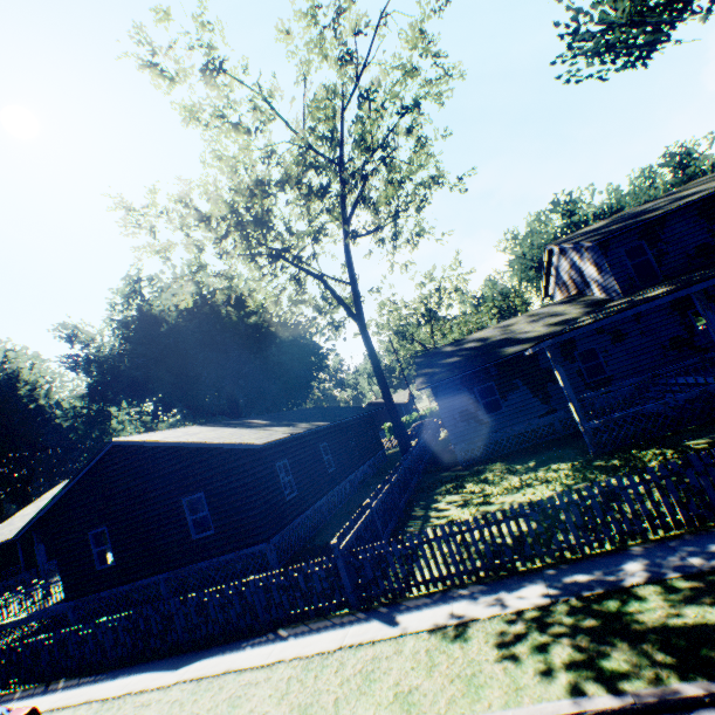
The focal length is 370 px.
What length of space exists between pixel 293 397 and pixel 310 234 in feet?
54.9

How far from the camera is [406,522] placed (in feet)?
44.6

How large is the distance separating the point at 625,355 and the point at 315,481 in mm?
16058

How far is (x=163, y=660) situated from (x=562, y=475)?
502 inches

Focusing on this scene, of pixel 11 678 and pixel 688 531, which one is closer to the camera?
pixel 688 531

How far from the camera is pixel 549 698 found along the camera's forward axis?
14.7 feet

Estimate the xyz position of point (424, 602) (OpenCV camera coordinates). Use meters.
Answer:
(1.38, 5.07, 7.67)

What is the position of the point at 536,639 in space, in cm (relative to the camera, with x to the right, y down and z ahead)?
(267, 421, 551)

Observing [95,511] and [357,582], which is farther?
[95,511]

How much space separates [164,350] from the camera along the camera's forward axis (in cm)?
3235

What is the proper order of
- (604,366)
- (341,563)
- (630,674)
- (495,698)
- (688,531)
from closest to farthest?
(630,674) → (495,698) → (688,531) → (341,563) → (604,366)

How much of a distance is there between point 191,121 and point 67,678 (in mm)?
25294

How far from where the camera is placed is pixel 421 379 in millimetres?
19904

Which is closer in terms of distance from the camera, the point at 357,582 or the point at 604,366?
the point at 357,582

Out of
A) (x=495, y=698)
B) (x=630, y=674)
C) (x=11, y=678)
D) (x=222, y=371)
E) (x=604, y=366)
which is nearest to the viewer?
(x=630, y=674)

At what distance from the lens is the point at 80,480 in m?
16.0

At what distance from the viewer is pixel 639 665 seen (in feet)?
14.7

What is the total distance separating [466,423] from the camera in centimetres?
1928

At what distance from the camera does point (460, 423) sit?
63.5ft

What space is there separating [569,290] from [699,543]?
20.8 m

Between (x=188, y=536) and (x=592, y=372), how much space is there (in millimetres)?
19324

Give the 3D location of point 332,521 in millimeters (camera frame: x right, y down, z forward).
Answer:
(-1182, 7877, 17872)

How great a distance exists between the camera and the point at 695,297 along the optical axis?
1274 cm
